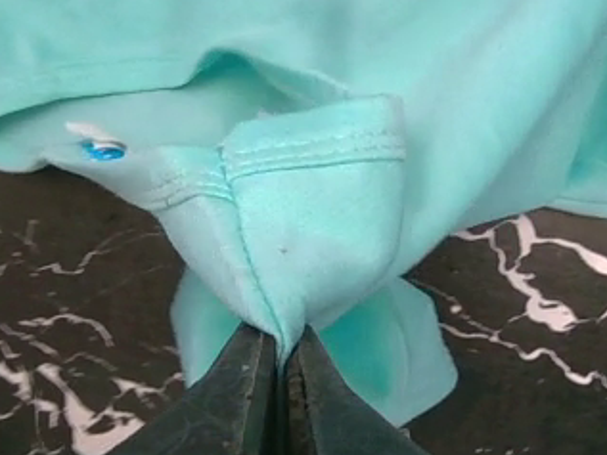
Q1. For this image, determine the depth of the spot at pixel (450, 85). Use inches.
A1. I'd say 9.3 inches.

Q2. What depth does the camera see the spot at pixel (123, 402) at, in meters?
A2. 0.319 meters, roughly.

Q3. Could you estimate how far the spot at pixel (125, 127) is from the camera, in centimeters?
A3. Looks like 30.2 centimeters.

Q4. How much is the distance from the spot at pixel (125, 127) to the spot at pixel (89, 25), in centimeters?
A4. Roughly 4.3 centimeters in a straight line.

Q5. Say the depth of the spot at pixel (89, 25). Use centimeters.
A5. The depth is 30.1 centimeters.

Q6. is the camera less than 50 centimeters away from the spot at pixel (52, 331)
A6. Yes

